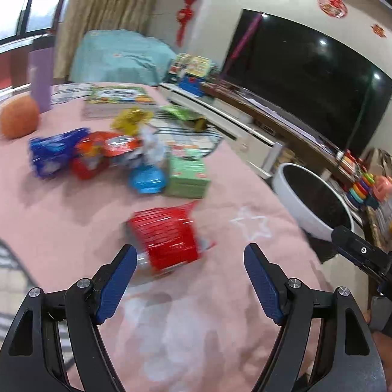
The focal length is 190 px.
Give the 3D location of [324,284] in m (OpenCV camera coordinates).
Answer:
(0.183, 0.123, 0.195)

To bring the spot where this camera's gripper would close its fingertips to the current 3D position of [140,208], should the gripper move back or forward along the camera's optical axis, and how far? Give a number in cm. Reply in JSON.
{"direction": "forward", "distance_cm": 7.3}

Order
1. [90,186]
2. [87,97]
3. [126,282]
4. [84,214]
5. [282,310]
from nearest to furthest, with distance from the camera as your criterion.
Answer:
1. [282,310]
2. [126,282]
3. [84,214]
4. [90,186]
5. [87,97]

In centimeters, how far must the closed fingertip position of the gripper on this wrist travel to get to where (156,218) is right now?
3.4

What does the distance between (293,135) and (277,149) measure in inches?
5.67

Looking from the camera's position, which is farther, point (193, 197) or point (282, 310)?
point (193, 197)

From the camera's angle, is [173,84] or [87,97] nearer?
[87,97]

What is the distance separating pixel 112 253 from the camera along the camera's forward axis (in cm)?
15.4

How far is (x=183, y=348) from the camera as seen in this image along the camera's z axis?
11.1cm

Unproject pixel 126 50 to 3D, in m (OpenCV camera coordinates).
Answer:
(-0.628, -1.358, 1.250)

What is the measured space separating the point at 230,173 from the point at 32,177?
1.007 feet

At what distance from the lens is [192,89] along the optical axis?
138.0 cm

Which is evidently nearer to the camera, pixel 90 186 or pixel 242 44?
pixel 90 186

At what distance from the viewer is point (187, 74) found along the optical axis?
1.374m

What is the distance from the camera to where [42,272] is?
0.113 metres

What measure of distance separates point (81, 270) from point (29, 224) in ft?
0.274

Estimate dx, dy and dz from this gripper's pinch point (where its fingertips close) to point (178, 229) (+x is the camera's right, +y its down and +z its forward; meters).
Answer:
(-0.008, -0.011, 0.011)

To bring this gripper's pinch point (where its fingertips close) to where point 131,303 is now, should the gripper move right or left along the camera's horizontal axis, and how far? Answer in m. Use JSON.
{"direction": "left", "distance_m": 0.047}

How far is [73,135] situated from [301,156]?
4.253 ft

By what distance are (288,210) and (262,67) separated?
4.212 ft

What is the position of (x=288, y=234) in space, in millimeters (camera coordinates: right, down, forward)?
(133, 54, 240)

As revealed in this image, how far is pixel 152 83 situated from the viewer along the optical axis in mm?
1479

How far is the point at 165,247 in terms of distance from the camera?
133 mm

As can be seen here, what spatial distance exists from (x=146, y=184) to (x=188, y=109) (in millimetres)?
251

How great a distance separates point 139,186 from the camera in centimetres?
21.4

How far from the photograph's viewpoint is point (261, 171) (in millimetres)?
1184

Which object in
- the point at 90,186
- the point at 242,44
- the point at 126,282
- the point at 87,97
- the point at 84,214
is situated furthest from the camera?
the point at 242,44
